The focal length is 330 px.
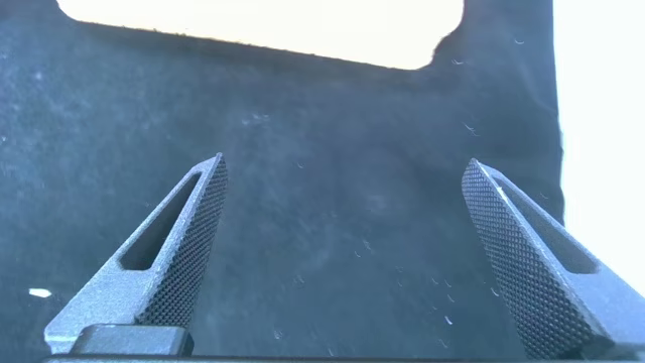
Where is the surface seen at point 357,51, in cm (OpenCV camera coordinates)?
(3.9, -14.0, 34.5)

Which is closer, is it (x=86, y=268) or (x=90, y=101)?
(x=86, y=268)

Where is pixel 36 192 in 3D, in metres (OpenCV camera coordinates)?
(-0.263, 0.007, 0.300)

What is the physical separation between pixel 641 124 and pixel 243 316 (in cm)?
48.9

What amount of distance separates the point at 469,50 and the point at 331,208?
0.245m

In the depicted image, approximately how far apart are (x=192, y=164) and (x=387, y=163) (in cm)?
19.4

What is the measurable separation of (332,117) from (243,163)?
10.2 centimetres

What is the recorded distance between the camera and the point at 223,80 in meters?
0.338

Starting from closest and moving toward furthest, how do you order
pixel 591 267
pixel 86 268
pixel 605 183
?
pixel 591 267 → pixel 86 268 → pixel 605 183

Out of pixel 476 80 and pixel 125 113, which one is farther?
pixel 476 80

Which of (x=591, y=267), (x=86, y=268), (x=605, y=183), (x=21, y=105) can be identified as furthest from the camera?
(x=605, y=183)

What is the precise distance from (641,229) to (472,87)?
23.7cm

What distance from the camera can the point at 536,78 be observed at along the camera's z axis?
1.233 ft

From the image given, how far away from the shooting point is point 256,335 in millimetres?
292

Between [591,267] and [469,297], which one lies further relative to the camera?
[469,297]

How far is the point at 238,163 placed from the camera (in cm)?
32.2

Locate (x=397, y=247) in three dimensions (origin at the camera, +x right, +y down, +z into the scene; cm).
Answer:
(7.6, 6.1, 32.0)

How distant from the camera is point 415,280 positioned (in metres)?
0.315

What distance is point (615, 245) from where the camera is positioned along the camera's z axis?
34.3cm

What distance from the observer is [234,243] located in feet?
1.005

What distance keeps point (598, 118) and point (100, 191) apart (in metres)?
0.539

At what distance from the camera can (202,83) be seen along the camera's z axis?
0.336 meters

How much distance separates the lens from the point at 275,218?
31.5cm
